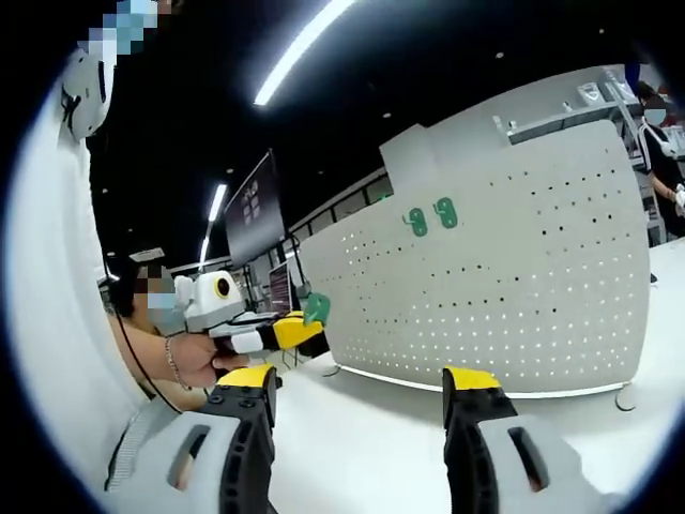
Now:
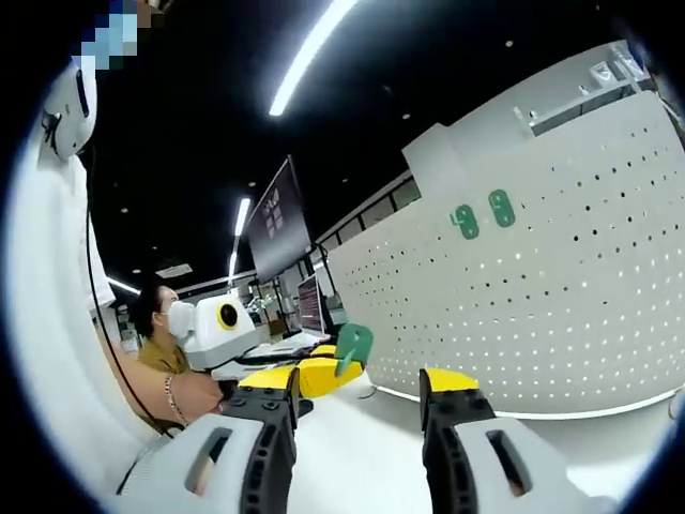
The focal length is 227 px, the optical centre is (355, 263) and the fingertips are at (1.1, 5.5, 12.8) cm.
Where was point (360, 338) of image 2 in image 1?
[321, 304]
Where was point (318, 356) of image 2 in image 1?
[290, 317]
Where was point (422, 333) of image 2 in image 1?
[385, 315]
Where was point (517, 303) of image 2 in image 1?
[474, 290]
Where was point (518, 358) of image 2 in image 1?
[475, 338]
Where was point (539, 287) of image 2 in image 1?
[494, 276]
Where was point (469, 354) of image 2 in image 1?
[430, 334]
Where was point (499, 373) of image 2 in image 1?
[457, 352]
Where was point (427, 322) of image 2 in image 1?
[390, 305]
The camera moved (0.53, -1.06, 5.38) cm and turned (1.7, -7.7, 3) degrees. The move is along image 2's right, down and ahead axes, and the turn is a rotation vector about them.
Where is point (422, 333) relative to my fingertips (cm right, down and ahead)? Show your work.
Same point in image 1: (385, 315)
Lens distortion: too large to triangulate
Estimated depth ≈ 36.5 cm
Right of the camera ≈ 11.5 cm
Down from the camera ≈ 12.1 cm
From the fingertips = (right, down, depth) − fingertips = (11.5, 12.1, 36.5) − (1.1, 5.5, 12.8) = (10.4, 6.6, 23.7) cm
Would closing now pinch that exact spot? no
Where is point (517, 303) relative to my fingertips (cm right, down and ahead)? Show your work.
Same point in image 1: (474, 290)
Lens distortion: too large to triangulate
Estimated depth ≈ 22.5 cm
Right of the camera ≈ 20.0 cm
Down from the camera ≈ 5.0 cm
From the fingertips = (right, down, depth) − fingertips = (20.0, 5.0, 22.5) − (1.1, 5.5, 12.8) = (18.9, -0.5, 9.7) cm
Would closing now pinch that exact spot? no
